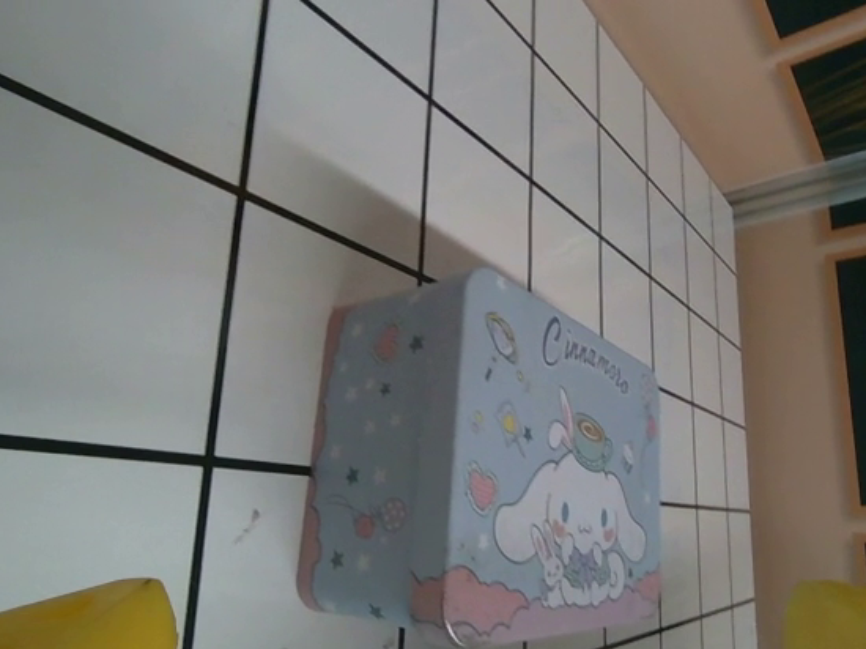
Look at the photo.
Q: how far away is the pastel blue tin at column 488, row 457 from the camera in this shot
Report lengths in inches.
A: 8.3 inches
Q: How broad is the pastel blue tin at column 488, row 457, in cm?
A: 12.6 centimeters
